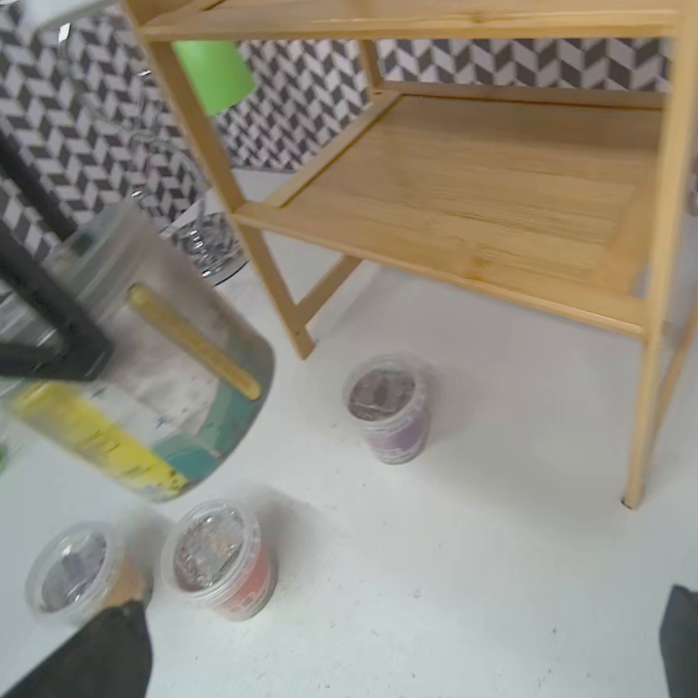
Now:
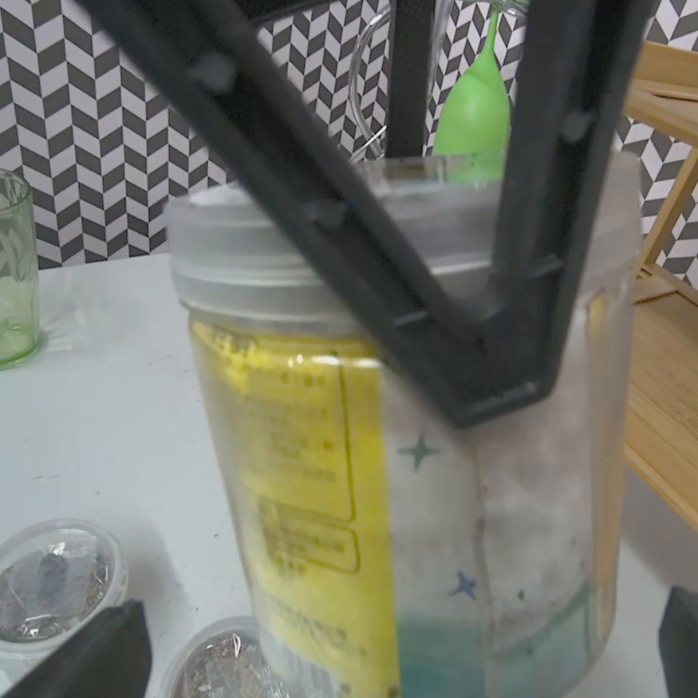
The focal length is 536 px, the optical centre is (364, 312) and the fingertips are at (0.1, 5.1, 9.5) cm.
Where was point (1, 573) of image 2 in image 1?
[42, 584]
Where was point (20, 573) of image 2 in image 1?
[54, 577]
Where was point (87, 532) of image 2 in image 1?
[82, 530]
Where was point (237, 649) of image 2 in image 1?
[206, 526]
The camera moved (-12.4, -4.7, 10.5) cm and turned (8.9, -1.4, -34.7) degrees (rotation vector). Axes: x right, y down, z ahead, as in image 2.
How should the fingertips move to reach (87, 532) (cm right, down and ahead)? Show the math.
In image 1: (82, 530)
Lens distortion: small
Without the rotation = (82, 530) rotated by (-8.9, 1.4, 34.7) degrees = (-16, 414)
Parallax in y = 414 - 532 = -118 px
Pixels from centre = 414 - 312 = 102 px
Depth = (focal length * move down - pixels from centre * move ahead) / parallax = (536 * (-4.7) - 102 * 10.5) / (-118) = (-2519.2 - 1071) / (-118) = -3590.2 / (-118) = 30.4 cm
Right of the camera ~ -15.9 cm
Down from the camera ~ 11.7 cm
From the fingertips = (right, down, depth) - fingertips = (-15.9, 11.7, 30.4) - (0.1, 5.1, 9.5) = (-16.0, 6.6, 20.9) cm
Between the fingers? no
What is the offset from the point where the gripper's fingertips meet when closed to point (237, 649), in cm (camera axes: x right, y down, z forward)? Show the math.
In image 1: (206, 526)
Lens distortion: small
Without the rotation = (206, 526) rotated by (-8.9, 1.4, 34.7) degrees = (87, 486)
Parallax in y = 486 - 649 = -163 px
Pixels from centre = 486 - 312 = 174 px
Depth = (focal length * move down - pixels from centre * move ahead) / parallax = (536 * (-4.7) - 174 * 10.5) / (-163) = (-2519.2 - 1827) / (-163) = -4346.2 / (-163) = 26.7 cm
Right of the camera ~ -6.4 cm
Down from the camera ~ 15.7 cm
From the fingertips = (right, down, depth) - fingertips = (-6.4, 15.7, 26.7) - (0.1, 5.1, 9.5) = (-6.5, 10.6, 17.2) cm
Between the fingers? no
